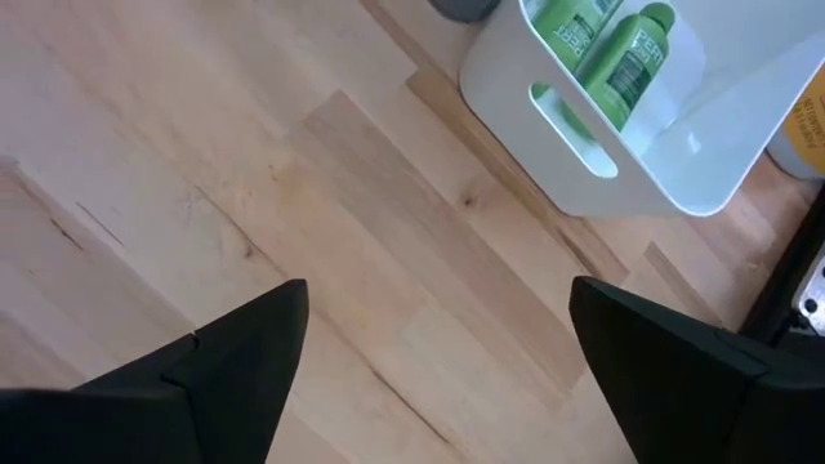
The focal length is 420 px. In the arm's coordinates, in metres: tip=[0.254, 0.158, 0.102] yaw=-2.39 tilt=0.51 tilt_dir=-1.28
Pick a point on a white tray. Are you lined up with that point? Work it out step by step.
White tray: pixel (722, 154)
Where the gripper would land: (379, 285)
Error right in the picture ≈ 0.163 m
Error up in the picture ≈ 0.066 m
Picture right, in the arm's axes = (cos(yaw), sin(yaw)) = (cos(-2.39), sin(-2.39)) = (-0.731, -0.683)
Picture up, in the arm's axes = (-sin(yaw), cos(yaw)) = (0.683, -0.731)
Move = error right * picture right + error up * picture up = 0.163 * (-0.731, -0.683) + 0.066 * (0.683, -0.731) = (-0.074, -0.160) m
New position = tip + move = (0.254, 0.158) + (-0.074, -0.160) = (0.180, -0.002) m
Distance to move = sqrt((-0.074)^2 + (-0.160)^2) = 0.176 m
Lined up (within 0.02 m)? 0.176 >= 0.02, so no
